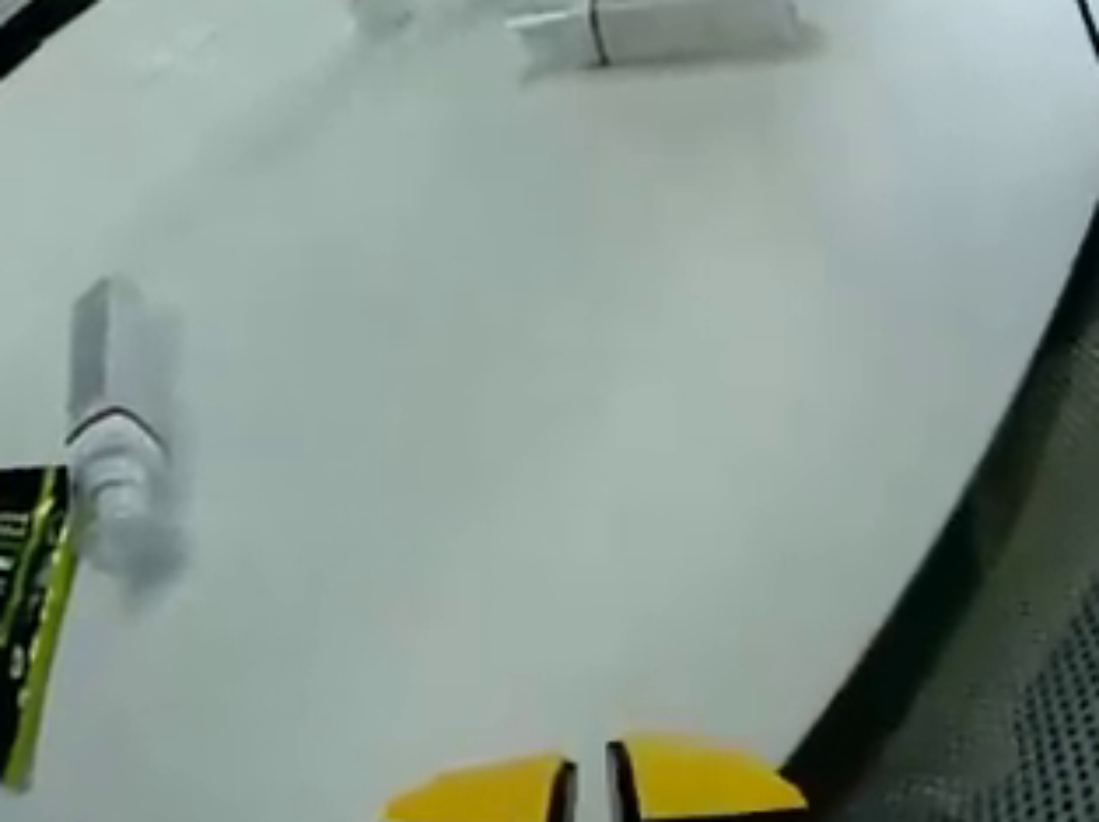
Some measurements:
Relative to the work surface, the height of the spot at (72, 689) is 0 mm.
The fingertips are 27 mm off the work surface.
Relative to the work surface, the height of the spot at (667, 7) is 26 mm.
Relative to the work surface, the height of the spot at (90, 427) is 28 mm.
